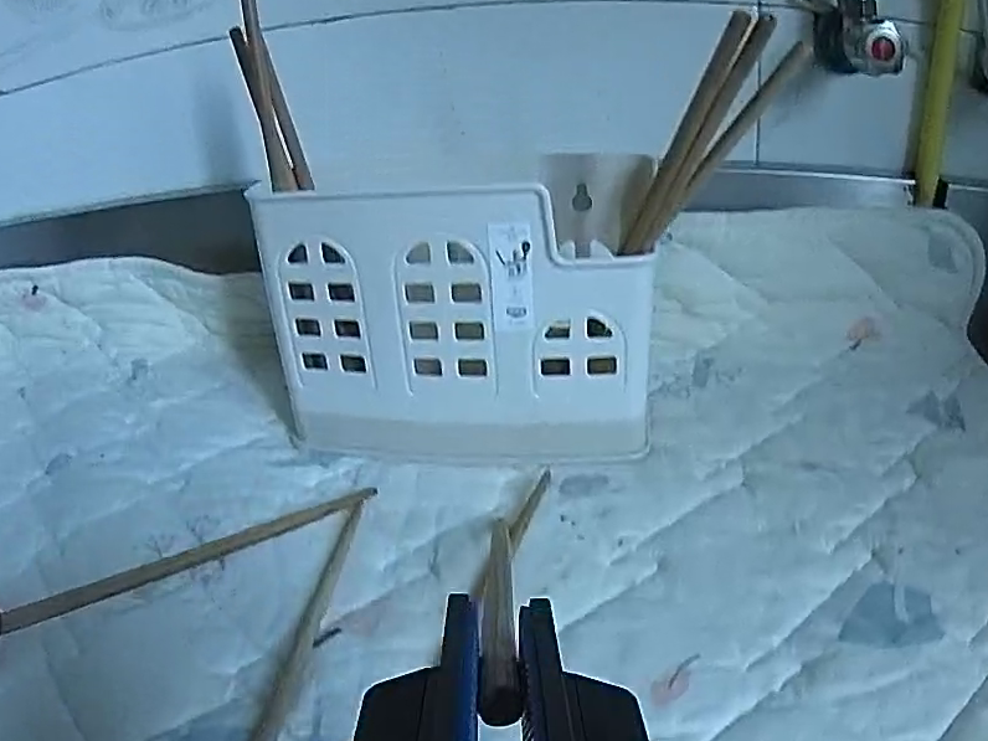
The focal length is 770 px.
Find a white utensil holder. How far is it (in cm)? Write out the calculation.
Location: (438, 320)
Opposite edges: (272, 317), (650, 306)
Apparent span = sqrt((650 - 272)**2 + (317 - 306)**2) = 378 px
Actual span ~ 18.7 cm
Distance from the camera = focal length * actual span / apparent span = 770 * 18.7 / 378 = 38.1 cm
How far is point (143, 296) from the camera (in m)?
0.522
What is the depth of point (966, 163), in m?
0.438
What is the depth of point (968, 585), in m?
0.275
